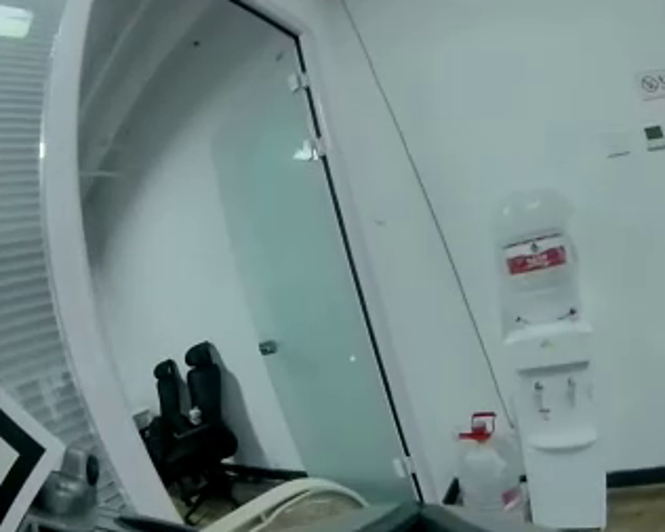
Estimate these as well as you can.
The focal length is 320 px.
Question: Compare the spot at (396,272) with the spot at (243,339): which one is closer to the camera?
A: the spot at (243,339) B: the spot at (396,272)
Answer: B

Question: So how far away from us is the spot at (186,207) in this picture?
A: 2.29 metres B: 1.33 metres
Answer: A

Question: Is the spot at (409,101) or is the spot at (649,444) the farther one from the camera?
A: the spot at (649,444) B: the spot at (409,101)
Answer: B

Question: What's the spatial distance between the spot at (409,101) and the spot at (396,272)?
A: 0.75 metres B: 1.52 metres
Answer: A

